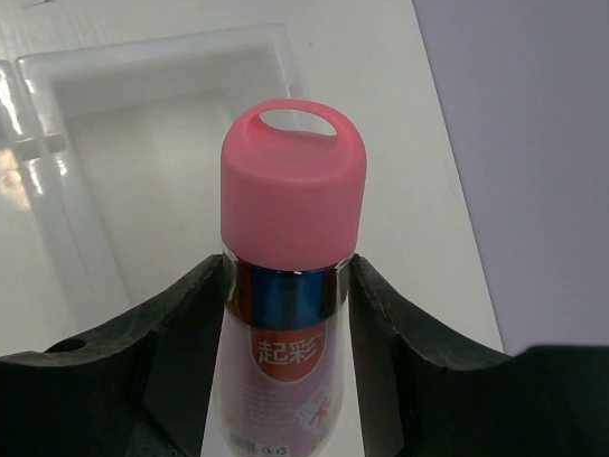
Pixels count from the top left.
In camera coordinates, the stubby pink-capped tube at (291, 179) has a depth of 11.7 centimetres.
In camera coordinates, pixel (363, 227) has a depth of 33.4 centimetres.
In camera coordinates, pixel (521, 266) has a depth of 37.2 centimetres.
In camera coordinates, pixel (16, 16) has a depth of 22.5 centimetres.
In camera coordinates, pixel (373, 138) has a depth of 33.6 centimetres.
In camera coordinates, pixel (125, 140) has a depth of 25.3 centimetres.
